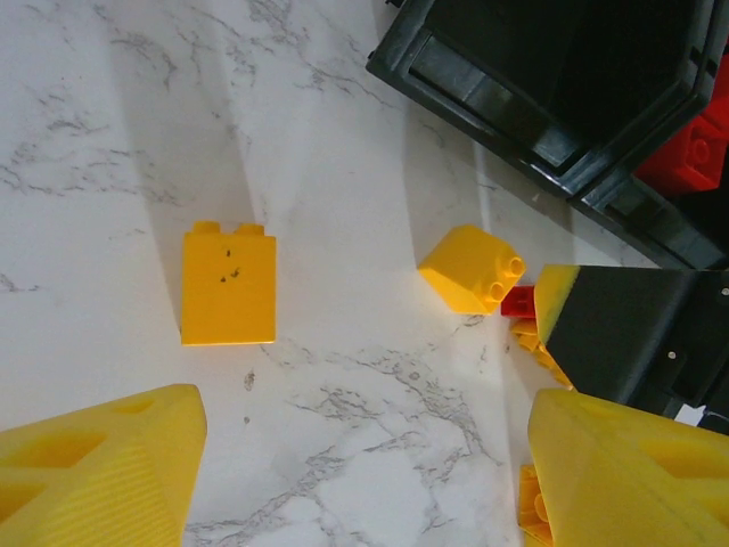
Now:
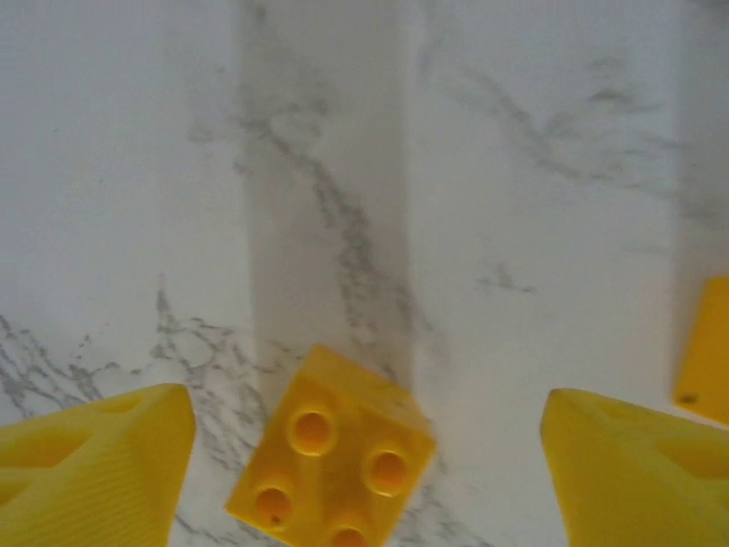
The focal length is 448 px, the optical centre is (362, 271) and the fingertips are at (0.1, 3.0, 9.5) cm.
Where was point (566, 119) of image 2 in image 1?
[30, 147]
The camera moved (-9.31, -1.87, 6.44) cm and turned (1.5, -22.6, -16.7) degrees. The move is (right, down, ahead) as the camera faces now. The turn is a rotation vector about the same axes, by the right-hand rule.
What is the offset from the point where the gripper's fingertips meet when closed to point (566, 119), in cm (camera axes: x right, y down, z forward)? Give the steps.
In image 1: (30, 147)
Lens distortion: small
With the camera's turn undone = (30, 147) rotated by (-1.5, 22.6, 16.7) degrees = (287, 126)
Disparity in x = 287 − 566 = -279 px
Pixels from centre = 287 − 362 = -75 px
Depth = (focal length × move right − pixels from centre × move ahead) / disparity = (448 × (-9.31) − (-75) × 6.44) / (-279) = (-4170.88 − (-483)) / (-279) = -3687.88 / (-279) = 13.2 cm
Right of the camera = (x − centre x) × depth / focal length = (566 − 362) × 13.2 / 448 = 6.0 cm
Down from the camera = (y − centre y) × depth / focal length = (119 − 271) × 13.2 / 448 = -4.5 cm
Offset = (right, down, depth) − fingertips = (6.0, -4.5, 13.2) − (0.1, 3.0, 9.5) = (5.9, -7.5, 3.7) cm
Between the fingers? no
